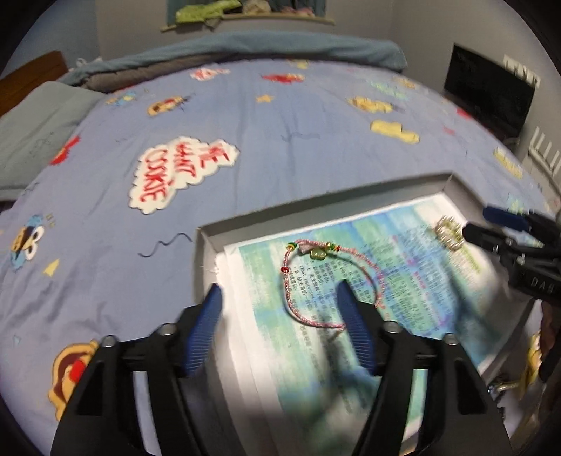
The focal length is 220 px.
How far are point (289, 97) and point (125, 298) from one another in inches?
18.59

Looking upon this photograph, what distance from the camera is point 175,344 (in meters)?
0.068

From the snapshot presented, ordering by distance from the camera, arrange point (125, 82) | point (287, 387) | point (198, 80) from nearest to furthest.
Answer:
point (287, 387) < point (198, 80) < point (125, 82)

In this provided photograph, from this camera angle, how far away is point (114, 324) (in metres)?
0.134

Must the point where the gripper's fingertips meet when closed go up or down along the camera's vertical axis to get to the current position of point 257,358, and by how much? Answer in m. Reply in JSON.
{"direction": "down", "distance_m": 0.050}

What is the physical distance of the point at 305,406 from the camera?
0.105 meters

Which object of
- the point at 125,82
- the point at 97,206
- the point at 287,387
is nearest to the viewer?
the point at 287,387

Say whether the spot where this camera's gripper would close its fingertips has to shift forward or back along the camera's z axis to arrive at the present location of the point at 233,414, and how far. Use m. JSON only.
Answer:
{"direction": "back", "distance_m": 0.041}

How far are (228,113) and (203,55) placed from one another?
0.666m

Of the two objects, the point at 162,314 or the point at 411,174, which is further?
the point at 411,174

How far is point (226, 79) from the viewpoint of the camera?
1.737 feet

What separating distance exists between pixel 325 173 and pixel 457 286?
0.628 ft

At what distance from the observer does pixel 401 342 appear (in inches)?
2.53

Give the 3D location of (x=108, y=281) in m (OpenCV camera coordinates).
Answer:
(-0.166, 0.048, 0.156)

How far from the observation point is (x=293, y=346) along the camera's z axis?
5.22 inches

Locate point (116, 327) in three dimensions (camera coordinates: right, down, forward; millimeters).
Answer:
(-141, 82, 132)

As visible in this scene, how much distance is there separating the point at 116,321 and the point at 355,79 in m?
0.839

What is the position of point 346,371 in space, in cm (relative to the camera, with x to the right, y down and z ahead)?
(4.4, 9.4, 11.9)

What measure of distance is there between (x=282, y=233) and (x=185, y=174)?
0.489 feet

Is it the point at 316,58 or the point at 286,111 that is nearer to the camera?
the point at 286,111

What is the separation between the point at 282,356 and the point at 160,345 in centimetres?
9.0

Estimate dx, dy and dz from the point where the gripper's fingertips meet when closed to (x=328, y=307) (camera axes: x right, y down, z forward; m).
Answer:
(0.036, 0.020, 0.019)

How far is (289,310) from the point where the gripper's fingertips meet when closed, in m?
0.030

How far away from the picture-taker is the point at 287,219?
0.179 metres

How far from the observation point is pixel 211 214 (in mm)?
204

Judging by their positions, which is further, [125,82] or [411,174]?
[125,82]

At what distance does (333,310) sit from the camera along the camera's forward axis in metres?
0.148
